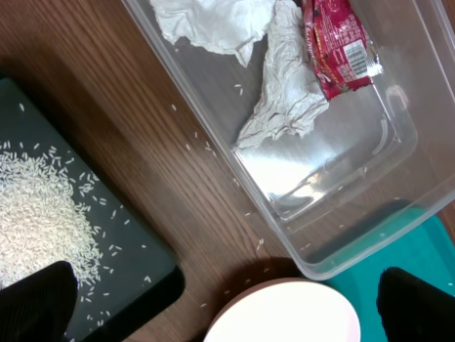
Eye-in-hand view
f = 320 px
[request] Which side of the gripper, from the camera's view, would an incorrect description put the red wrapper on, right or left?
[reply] Left
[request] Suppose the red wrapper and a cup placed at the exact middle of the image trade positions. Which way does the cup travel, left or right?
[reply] Right
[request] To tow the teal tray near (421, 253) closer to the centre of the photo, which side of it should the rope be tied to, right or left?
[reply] Left
